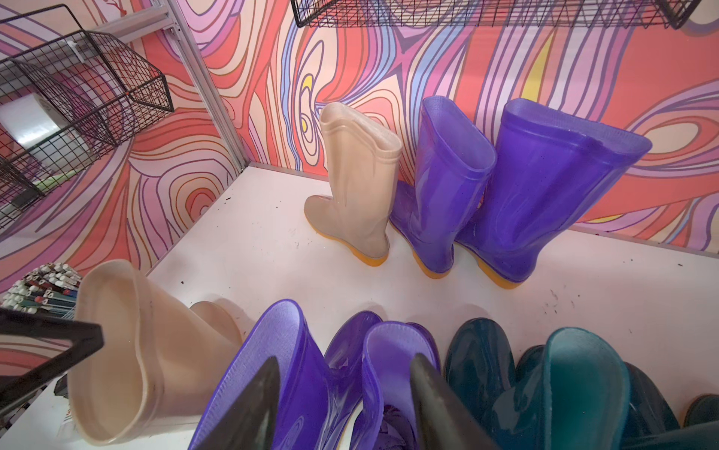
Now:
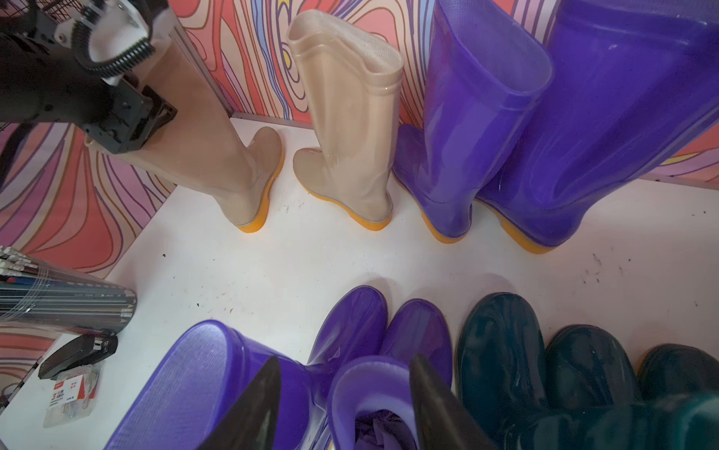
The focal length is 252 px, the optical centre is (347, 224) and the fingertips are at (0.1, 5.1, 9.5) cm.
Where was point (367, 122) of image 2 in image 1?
[373, 182]
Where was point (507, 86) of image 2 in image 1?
[468, 165]
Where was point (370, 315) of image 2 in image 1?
[372, 335]
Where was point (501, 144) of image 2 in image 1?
[469, 201]
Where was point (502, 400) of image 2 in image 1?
[484, 408]
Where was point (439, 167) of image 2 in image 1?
[426, 215]
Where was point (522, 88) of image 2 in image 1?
[478, 167]
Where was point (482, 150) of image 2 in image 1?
[456, 204]
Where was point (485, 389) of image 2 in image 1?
[470, 399]
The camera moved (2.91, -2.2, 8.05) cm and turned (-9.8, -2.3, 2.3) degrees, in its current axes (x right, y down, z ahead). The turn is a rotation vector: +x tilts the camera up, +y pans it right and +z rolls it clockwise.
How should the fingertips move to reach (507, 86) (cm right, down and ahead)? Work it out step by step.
Same point in image 1: (468, 165)
Lens distortion: small, but non-square pixels can throw off triangulation
Depth by eye ≈ 17.6 cm
Right of the camera ≈ 11.3 cm
Down from the camera ≈ -9.0 cm
From the fingertips = (right, down, depth) - fingertips = (11.3, -9.0, 17.6) - (0.1, 5.1, 9.5) = (11.2, -14.1, 8.1) cm
Between the fingers? no
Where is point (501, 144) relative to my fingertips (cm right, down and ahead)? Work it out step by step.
Same point in image 1: (469, 201)
Lens distortion: small
With the camera's turn undone = (469, 201) rotated by (9.8, 2.3, -2.3) degrees = (484, 150)
Disparity in x = 484 - 501 = -17 px
Pixels from centre = 484 - 347 = 137 px
Depth = (focal length · move right - pixels from centre · move ahead) / disparity = (252 · 2.91 - 137 · 8.05) / (-17) = (733.32 - 1102.85) / (-17) = -369.53 / (-17) = 21.7 cm
Right of the camera ≈ 13.4 cm
Down from the camera ≈ -6.4 cm
From the fingertips = (right, down, depth) - fingertips = (13.4, -6.4, 21.7) - (0.1, 5.1, 9.5) = (13.3, -11.5, 12.2) cm
Between the fingers? no
